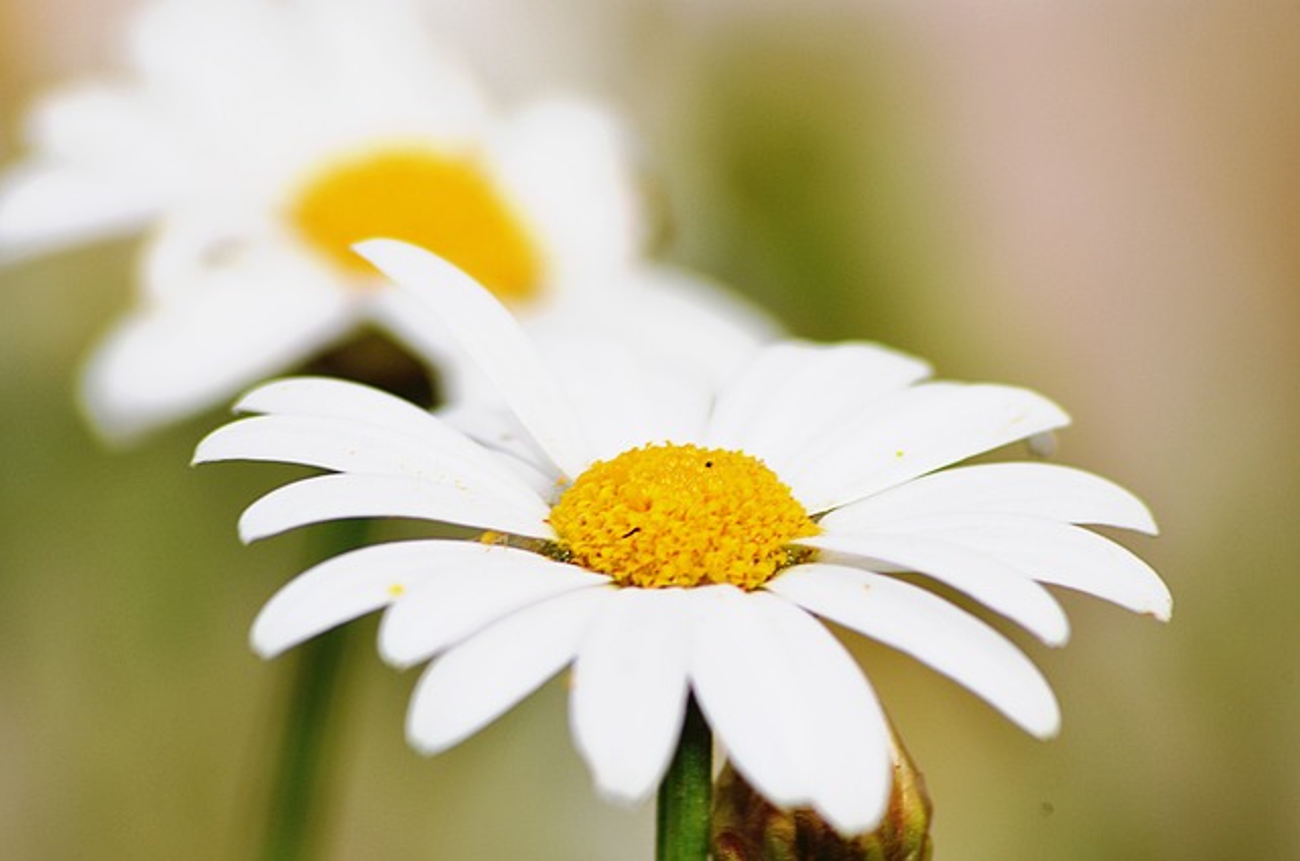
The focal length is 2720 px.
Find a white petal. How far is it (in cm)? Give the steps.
Pixel: (1000, 496)
Endpoints: (821, 520), (1134, 496)
Size in pixels = √((1134 − 821)² + (520 − 496)²) = 314 px
Physical size ≈ 1.6 cm
Distance from the camera = focal length × physical size / size in pixels = 2720 × 1.6 / 314 = 13.9 cm
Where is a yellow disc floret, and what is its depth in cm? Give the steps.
Pixel: (681, 518)
Endpoints: (551, 514), (815, 524)
Size in pixels = √((815 − 551)² + (524 − 514)²) = 264 px
Physical size ≈ 1.3 cm
Distance from the camera = focal length × physical size / size in pixels = 2720 × 1.3 / 264 = 13.4 cm
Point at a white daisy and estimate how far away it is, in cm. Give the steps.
Pixel: (691, 543)
Endpoints: (204, 453), (1162, 591)
Size in pixels = √((1162 − 204)² + (591 − 453)²) = 968 px
Physical size ≈ 4.6 cm
Distance from the camera = focal length × physical size / size in pixels = 2720 × 4.6 / 968 = 12.9 cm
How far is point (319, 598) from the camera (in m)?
0.12
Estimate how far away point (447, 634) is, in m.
0.12
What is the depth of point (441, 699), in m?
0.11
